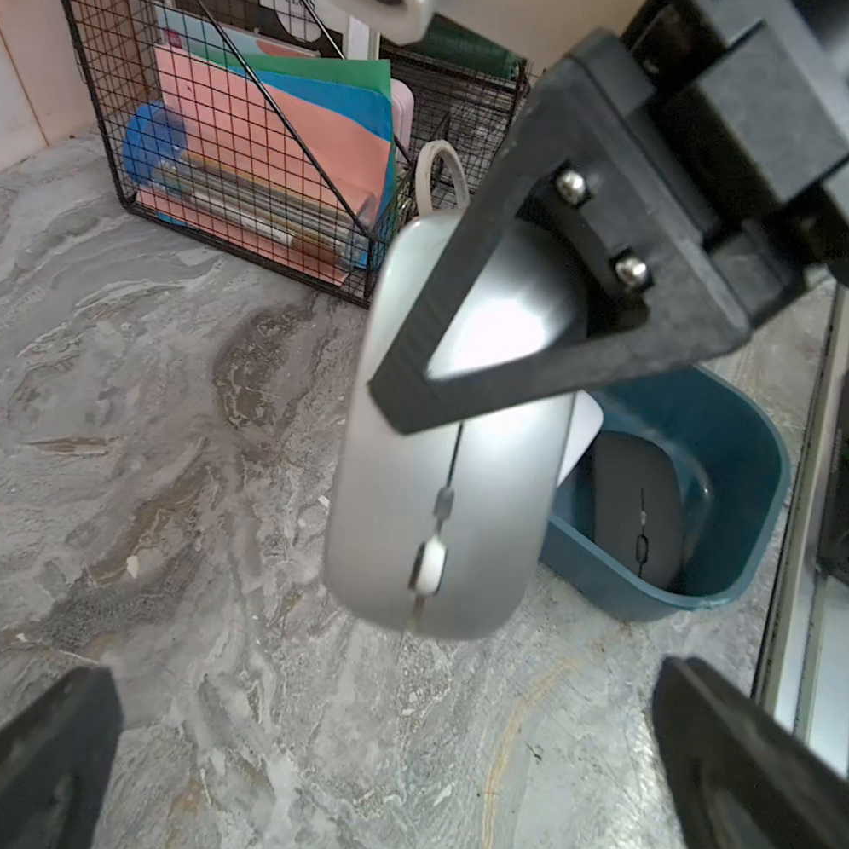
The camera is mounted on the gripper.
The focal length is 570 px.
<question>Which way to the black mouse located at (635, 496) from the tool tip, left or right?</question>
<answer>My answer: right.</answer>
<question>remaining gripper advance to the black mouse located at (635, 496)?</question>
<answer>Around 22.5 centimetres forward.</answer>
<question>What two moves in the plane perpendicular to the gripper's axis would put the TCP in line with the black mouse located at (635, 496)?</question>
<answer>Move 15.9 centimetres right and 15.1 centimetres down.</answer>
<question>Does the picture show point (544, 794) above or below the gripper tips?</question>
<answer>Point (544, 794) appears below the gripper tips in the picture.</answer>
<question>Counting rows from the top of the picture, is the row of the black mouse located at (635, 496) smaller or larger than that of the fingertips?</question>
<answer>The row number is smaller for the black mouse located at (635, 496).</answer>
